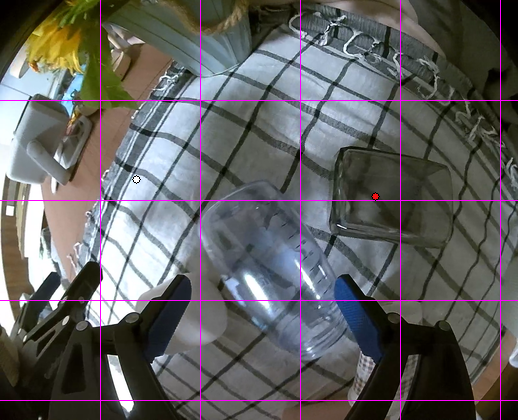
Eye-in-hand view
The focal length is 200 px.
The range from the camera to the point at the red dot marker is 131 mm.
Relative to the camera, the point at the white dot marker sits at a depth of 215 mm.
